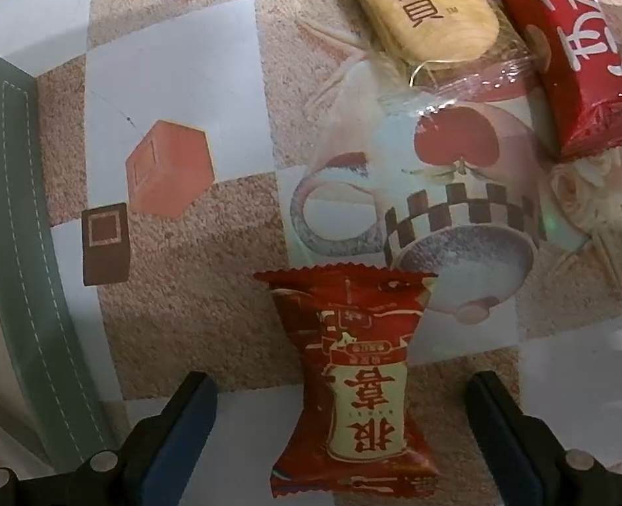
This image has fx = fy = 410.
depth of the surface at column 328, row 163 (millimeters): 130
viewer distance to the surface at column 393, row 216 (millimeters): 129
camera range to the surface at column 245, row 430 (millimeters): 136
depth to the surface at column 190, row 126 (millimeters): 134
